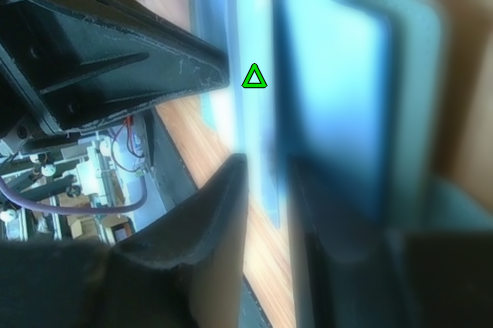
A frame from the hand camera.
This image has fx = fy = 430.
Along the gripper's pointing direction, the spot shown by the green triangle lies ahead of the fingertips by 1.0 in.
